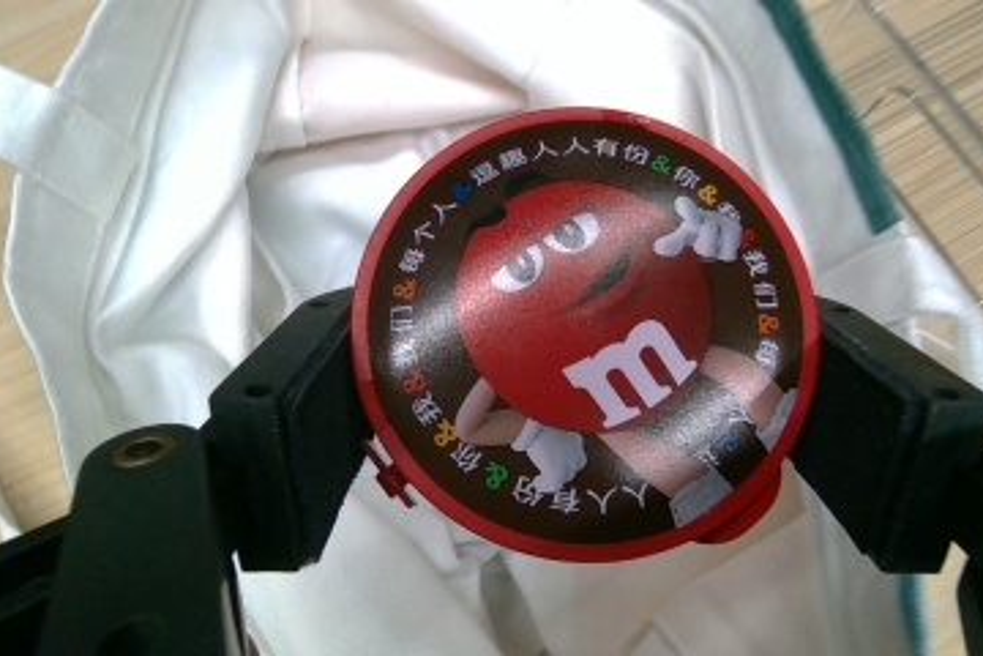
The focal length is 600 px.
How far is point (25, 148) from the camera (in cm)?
15.0
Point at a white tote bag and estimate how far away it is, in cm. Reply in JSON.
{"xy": [233, 129], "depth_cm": 19.9}
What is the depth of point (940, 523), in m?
0.075
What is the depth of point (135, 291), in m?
0.178
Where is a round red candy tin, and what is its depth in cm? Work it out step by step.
Position in the image: (585, 321)
Edges: (353, 334), (815, 334)
Apparent size = 815 - 353 = 462 px
True size ≈ 6.8 cm
Depth = focal length * true size / apparent size = 600 * 6.8 / 462 = 8.8 cm
